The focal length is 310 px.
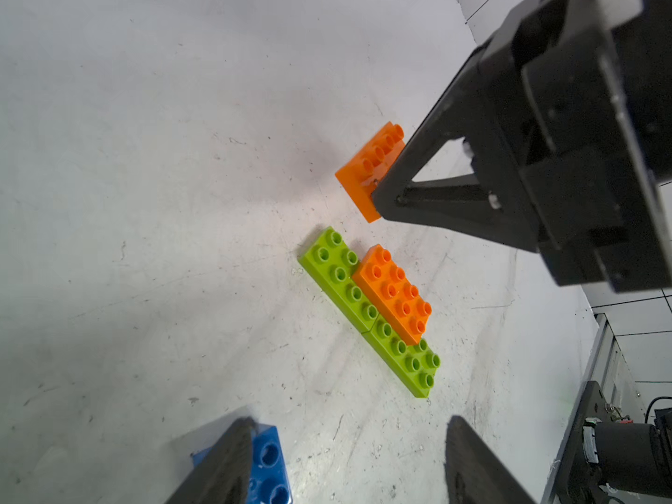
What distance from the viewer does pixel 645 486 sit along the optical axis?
0.312m

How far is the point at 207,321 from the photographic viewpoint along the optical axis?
152 millimetres

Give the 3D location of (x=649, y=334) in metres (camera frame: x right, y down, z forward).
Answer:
(0.504, 0.123, 0.511)

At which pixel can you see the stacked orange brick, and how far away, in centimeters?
(394, 293), 21.0 centimeters

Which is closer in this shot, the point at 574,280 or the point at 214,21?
the point at 574,280

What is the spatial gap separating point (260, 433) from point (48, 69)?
0.590ft

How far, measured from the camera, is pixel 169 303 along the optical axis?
0.144 m

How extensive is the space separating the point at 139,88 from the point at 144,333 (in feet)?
0.391

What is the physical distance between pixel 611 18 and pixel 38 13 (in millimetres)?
220

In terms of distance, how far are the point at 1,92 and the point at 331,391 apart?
0.661ft

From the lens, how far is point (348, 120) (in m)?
0.268

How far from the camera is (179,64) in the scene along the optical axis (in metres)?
0.182

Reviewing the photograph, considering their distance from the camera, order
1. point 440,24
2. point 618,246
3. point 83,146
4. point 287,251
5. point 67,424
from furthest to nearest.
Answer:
point 440,24 > point 287,251 > point 83,146 > point 67,424 > point 618,246

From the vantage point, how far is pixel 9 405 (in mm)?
105

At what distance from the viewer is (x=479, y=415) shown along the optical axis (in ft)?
0.874

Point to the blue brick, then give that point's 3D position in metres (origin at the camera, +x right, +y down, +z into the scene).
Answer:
(268, 475), at (-0.028, 0.088, 0.132)

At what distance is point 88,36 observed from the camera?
6.09 inches

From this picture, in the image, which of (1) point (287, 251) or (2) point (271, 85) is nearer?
(1) point (287, 251)

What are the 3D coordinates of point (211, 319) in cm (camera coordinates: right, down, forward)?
(-6.1, 3.1, 15.3)
